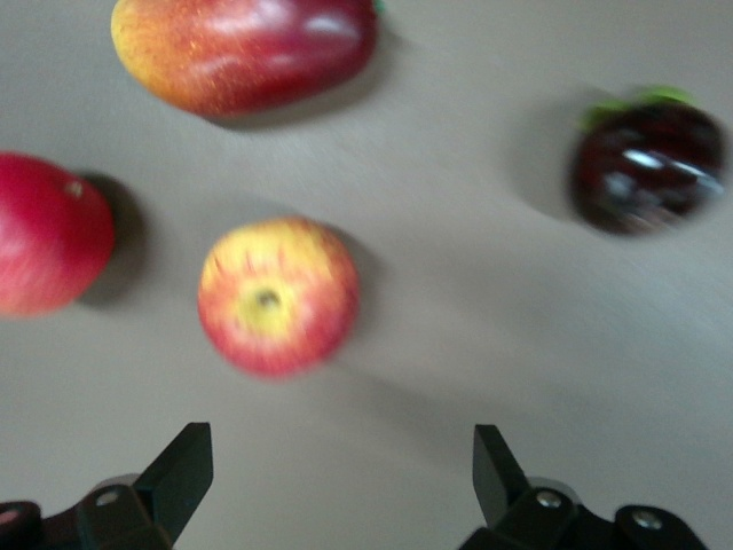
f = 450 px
Let me know whether the surface at (186, 148) is farther from the camera than 34 cm.
=> No
which one is more distant the surface at (301, 336) or the surface at (504, 162)
=> The surface at (504, 162) is further.
how far apart the surface at (504, 162) and the surface at (175, 54)
=> Roughly 16.2 cm.
Camera distance of the surface at (646, 382)?
=> Approximately 24.4 cm.
I need the actual distance from the surface at (186, 148) to the surface at (301, 336), not the on-screen one.
=> About 13.2 cm, straight-line.
Could you estimate how far the surface at (291, 72) is from the camera?
=> 19.1 cm or so.
Quick one: depth of the surface at (175, 54)?
=> Maybe 18.7 cm.
